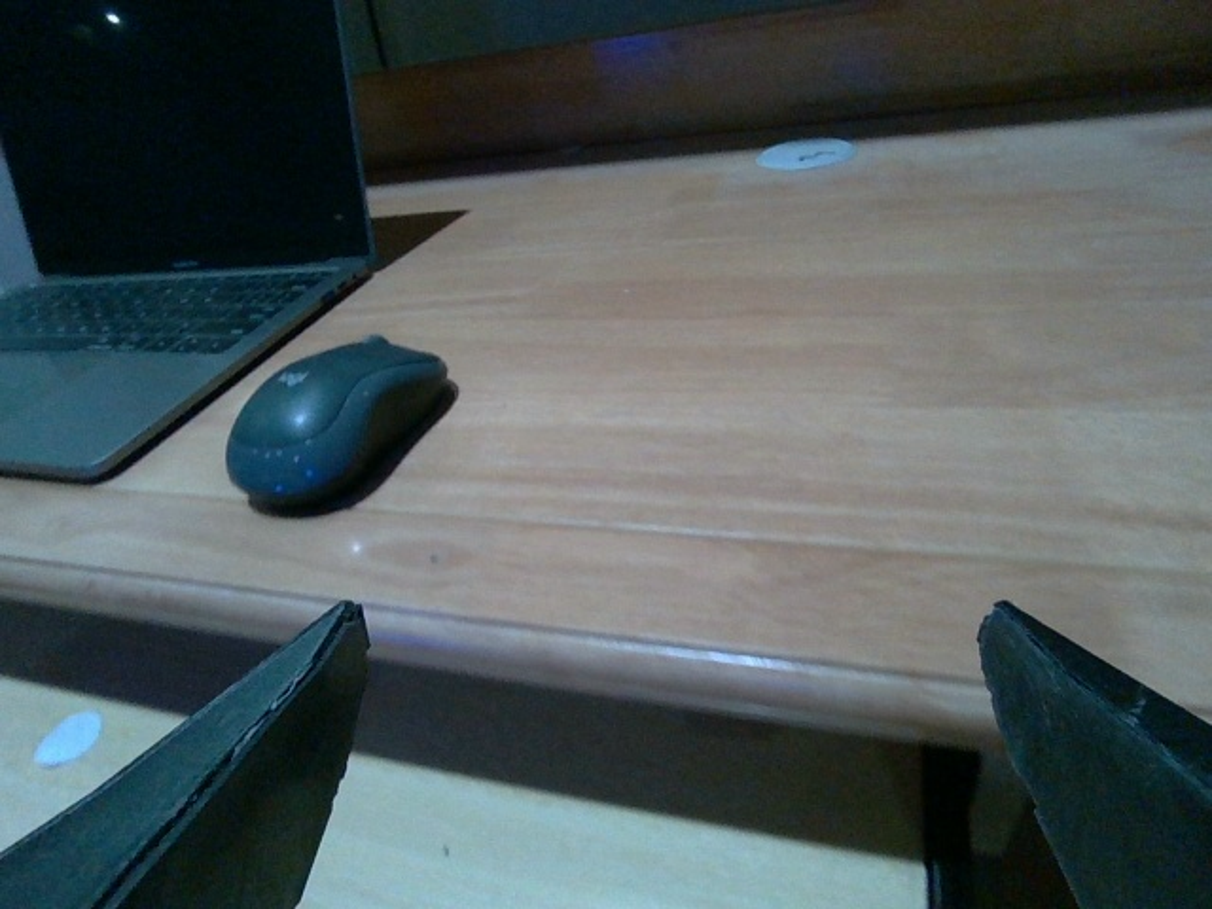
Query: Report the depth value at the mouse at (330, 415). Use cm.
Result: 26.3 centimetres
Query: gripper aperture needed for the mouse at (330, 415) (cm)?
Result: 4.8 centimetres
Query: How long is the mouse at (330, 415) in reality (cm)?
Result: 8.6 centimetres
